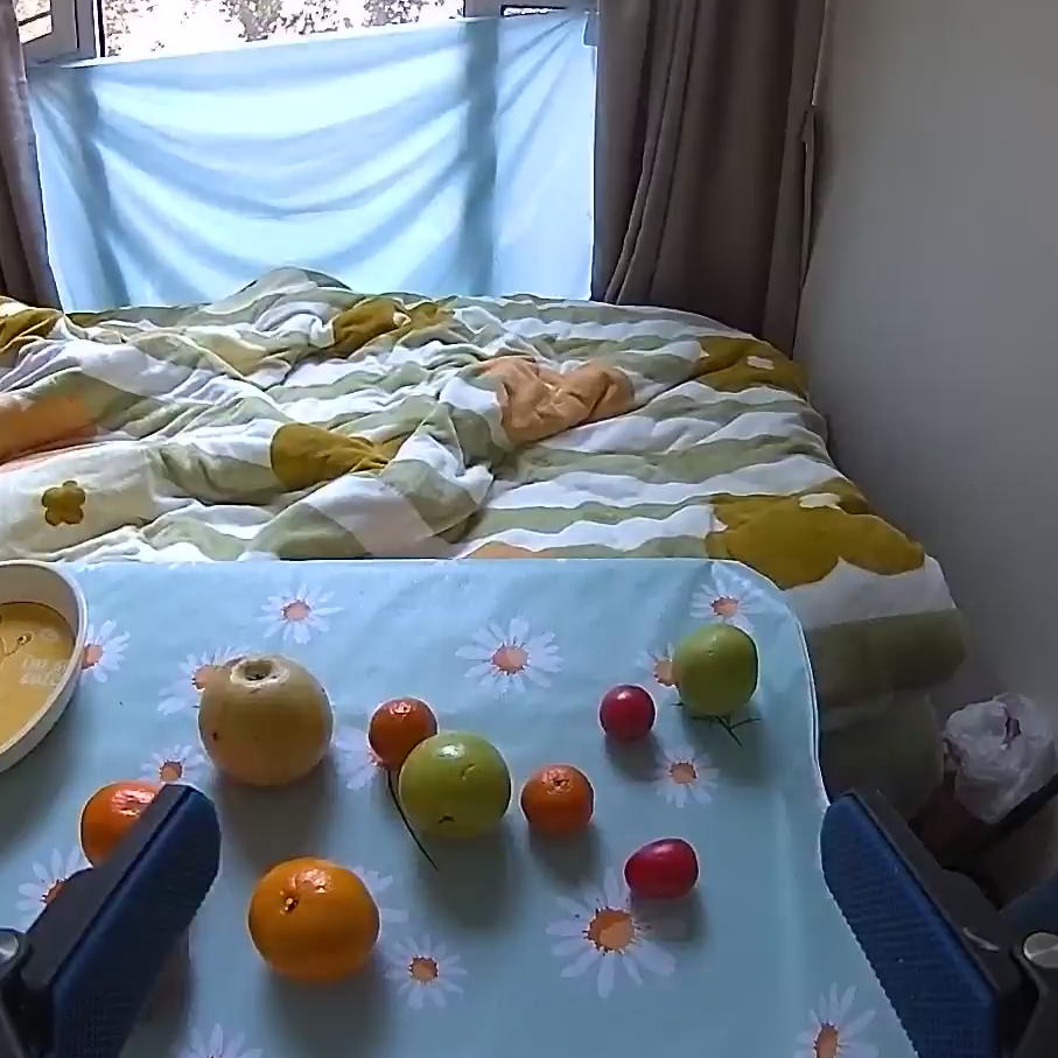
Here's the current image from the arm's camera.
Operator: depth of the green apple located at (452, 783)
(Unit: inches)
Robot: That's 12.8 in.
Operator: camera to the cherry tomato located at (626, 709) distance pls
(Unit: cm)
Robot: The cherry tomato located at (626, 709) sits about 38.7 cm away.
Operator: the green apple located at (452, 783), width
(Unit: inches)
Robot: The green apple located at (452, 783): about 2.1 in.
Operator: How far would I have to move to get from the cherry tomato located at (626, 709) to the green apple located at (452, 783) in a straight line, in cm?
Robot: 11.3 cm or so.
